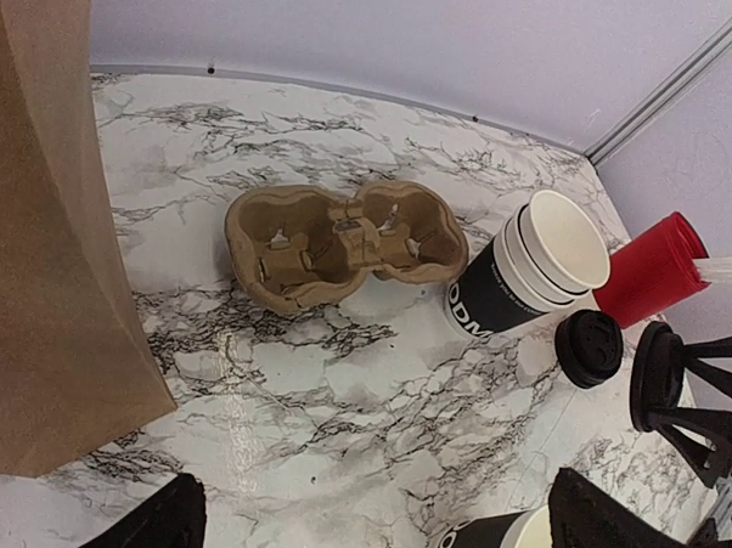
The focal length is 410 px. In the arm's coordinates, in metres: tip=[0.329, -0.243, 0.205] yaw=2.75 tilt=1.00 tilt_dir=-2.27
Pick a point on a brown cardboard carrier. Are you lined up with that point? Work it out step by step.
Brown cardboard carrier: pixel (307, 244)
Going straight down, the gripper lands at: (255, 491)
Gap right in the image ≈ 0.027 m
Gap up in the image ≈ 0.206 m
Image right, in the arm's axes = (cos(yaw), sin(yaw)) = (cos(2.75), sin(2.75)) = (-0.924, 0.382)
Image up, in the arm's axes = (-sin(yaw), cos(yaw)) = (-0.382, -0.924)
Move = gap right × image right + gap up × image up = 0.027 × (-0.924, 0.382) + 0.206 × (-0.382, -0.924) = (-0.104, -0.180) m
Target = tip + move = (0.329, -0.243) + (-0.104, -0.180) = (0.225, -0.423) m
Distance to move = √((-0.104)² + (-0.180)²) = 0.208 m
Lined up (within 0.02 m)? 0.208 ≥ 0.02, so no
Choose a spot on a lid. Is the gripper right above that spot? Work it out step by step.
Lid: pixel (587, 342)
Going straight down, the gripper lands at: (255, 491)
Gap right in the image ≈ 0.335 m
Gap up in the image ≈ 0.143 m
Image right, in the arm's axes = (cos(yaw), sin(yaw)) = (cos(2.75), sin(2.75)) = (-0.924, 0.382)
Image up, in the arm's axes = (-sin(yaw), cos(yaw)) = (-0.382, -0.924)
Move = gap right × image right + gap up × image up = 0.335 × (-0.924, 0.382) + 0.143 × (-0.382, -0.924) = (-0.364, -0.004) m
Target = tip + move = (0.329, -0.243) + (-0.364, -0.004) = (-0.035, -0.247) m
Distance to move = √((-0.364)² + (-0.004)²) = 0.364 m
Lined up (within 0.02 m)? 0.364 ≥ 0.02, so no
